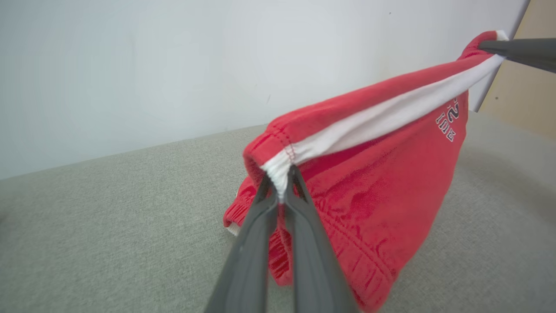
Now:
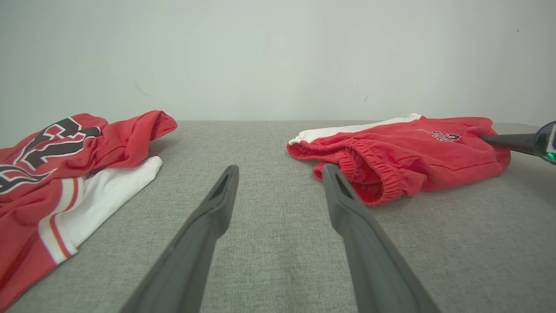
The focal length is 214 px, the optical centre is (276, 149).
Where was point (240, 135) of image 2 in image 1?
[104, 183]
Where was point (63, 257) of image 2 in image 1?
out of view
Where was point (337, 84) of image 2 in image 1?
[234, 88]
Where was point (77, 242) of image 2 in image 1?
out of view
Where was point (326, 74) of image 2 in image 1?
[218, 78]
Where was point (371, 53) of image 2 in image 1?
[261, 51]
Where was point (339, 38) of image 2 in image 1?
[222, 38]
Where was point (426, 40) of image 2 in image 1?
[311, 33]
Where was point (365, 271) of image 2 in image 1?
on the gripper
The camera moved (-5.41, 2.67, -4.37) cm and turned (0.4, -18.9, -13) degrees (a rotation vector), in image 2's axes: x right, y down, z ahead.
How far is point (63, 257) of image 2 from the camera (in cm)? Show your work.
Match in image 1: out of view, so can't triangulate
Depth ~ 15.1 cm
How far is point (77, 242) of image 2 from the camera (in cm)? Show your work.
Match in image 1: out of view, so can't triangulate
Depth ~ 16.3 cm
